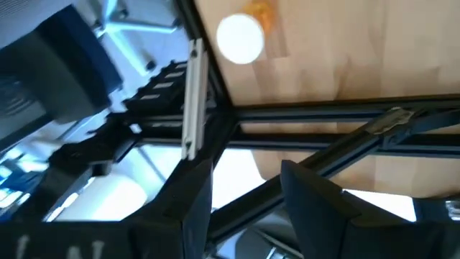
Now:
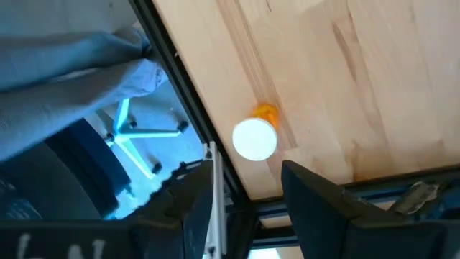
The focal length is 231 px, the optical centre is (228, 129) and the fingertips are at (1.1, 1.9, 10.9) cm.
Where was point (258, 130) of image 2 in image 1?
[246, 30]
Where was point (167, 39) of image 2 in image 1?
out of view
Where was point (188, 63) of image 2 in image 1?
out of view
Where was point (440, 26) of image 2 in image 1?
out of view
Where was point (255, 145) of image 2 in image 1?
[240, 46]
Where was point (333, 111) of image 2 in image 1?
[335, 19]
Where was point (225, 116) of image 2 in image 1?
[213, 7]
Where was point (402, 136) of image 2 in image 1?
[399, 58]
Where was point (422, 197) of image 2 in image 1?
[393, 121]
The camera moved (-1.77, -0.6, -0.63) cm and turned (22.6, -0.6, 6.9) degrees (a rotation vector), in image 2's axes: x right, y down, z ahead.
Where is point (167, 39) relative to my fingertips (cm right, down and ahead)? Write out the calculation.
In image 1: out of view, so can't triangulate
Estimated depth ≈ 28.3 cm
Right of the camera = (x - centre x) · depth / focal length = (167 - 228) · 28.3 / 231 = -7.5 cm
Down from the camera = (y - centre y) · depth / focal length = (39 - 129) · 28.3 / 231 = -11.0 cm
From the fingertips = (right, down, depth) - fingertips = (-7.5, -11.0, 28.3) - (1.1, 1.9, 10.9) = (-8.6, -12.9, 17.4) cm
Would closing now pinch that exact spot? no
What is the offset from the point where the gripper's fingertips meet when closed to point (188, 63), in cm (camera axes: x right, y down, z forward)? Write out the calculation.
In image 1: out of view, so can't triangulate
Estimated depth ≈ 28.8 cm
Right of the camera = (x - centre x) · depth / focal length = (188 - 228) · 28.8 / 231 = -5.0 cm
Down from the camera = (y - centre y) · depth / focal length = (63 - 129) · 28.8 / 231 = -8.2 cm
From the fingertips = (right, down, depth) - fingertips = (-5.0, -8.2, 28.8) - (1.1, 1.9, 10.9) = (-6.1, -10.1, 17.9) cm
Would closing now pinch that exact spot? no
